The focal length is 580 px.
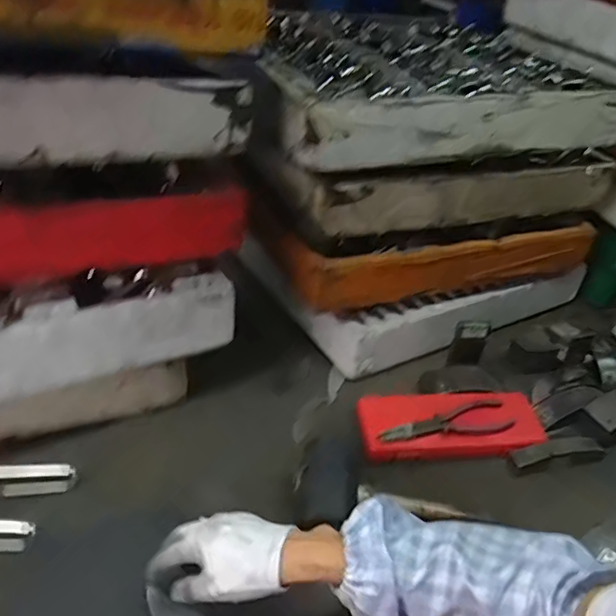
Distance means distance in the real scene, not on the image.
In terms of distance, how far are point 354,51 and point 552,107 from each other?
32.6 centimetres

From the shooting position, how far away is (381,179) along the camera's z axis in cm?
75.0

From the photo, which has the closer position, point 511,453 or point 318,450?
point 318,450

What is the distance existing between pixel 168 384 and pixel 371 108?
1.453 ft

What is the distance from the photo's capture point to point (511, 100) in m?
0.772

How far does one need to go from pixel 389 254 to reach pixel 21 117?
49.0 cm

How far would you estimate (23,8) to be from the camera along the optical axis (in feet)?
1.682

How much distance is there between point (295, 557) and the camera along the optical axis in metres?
0.465

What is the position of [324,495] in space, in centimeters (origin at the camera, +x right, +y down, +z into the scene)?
(2.0, 21.3, 65.3)

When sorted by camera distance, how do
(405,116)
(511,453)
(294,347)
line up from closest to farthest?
(405,116), (511,453), (294,347)

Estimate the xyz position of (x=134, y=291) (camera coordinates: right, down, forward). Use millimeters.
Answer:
(-201, -19, 683)

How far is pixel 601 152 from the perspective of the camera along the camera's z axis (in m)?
0.903

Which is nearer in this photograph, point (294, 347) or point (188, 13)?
point (188, 13)

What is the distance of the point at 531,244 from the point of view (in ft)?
3.149

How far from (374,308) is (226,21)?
470 millimetres

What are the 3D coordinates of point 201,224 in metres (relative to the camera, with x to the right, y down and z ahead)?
(-0.125, -0.098, 0.693)

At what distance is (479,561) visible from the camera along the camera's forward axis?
45.7 centimetres

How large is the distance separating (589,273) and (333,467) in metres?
0.760

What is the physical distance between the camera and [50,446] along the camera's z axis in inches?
29.62

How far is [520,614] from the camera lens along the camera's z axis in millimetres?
426

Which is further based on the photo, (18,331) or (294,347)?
(294,347)

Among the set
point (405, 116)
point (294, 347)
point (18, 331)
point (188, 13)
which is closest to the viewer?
point (188, 13)

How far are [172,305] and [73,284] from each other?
0.390 ft
